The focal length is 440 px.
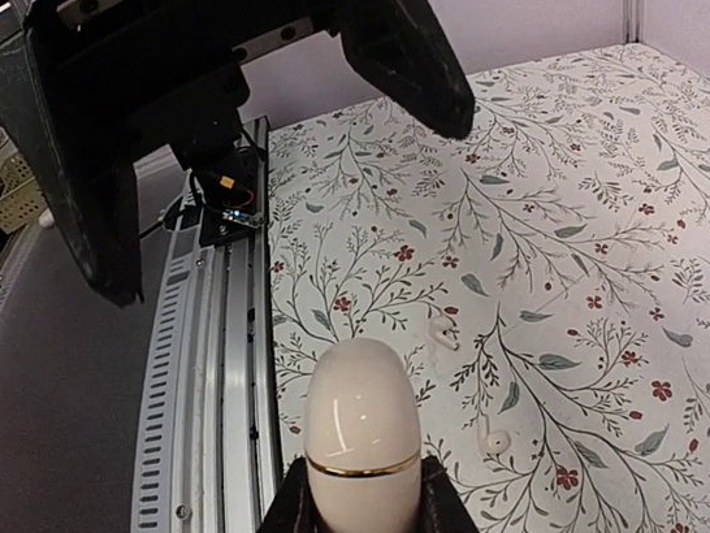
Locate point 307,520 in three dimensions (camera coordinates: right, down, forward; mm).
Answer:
(-9, 50, 77)

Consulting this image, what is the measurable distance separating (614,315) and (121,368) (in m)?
0.46

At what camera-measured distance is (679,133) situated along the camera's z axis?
17.16 inches

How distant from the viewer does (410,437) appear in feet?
0.24

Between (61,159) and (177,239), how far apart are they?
0.47m

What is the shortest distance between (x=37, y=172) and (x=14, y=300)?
653mm

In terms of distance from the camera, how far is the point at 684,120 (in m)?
0.45

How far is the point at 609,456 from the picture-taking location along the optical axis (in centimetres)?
23.9

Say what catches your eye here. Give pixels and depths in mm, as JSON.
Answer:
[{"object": "case", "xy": [359, 434], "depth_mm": 71}]

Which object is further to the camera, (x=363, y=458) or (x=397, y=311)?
(x=397, y=311)

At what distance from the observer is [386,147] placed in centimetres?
55.3

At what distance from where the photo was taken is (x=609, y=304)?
317 millimetres

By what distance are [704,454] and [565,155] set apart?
35.1cm

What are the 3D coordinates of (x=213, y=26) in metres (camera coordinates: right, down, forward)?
(-0.046, -0.077, 0.123)

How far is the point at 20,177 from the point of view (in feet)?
2.72

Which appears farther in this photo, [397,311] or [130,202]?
[397,311]

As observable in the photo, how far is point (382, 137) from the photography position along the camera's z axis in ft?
1.89
